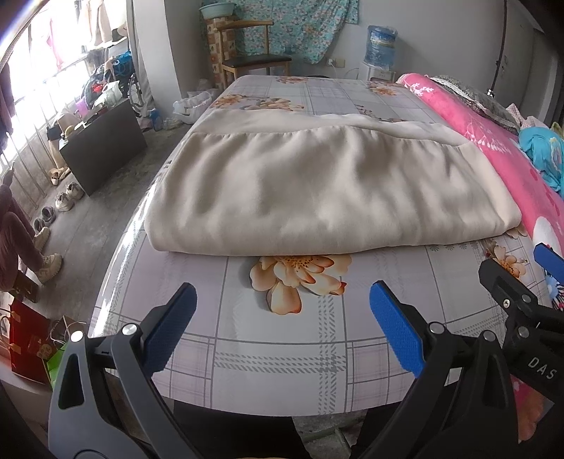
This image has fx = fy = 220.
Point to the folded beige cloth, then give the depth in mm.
column 317, row 184, 216 mm
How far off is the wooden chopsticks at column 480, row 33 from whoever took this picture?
Not in view.
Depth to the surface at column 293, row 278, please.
Approximately 180 mm.
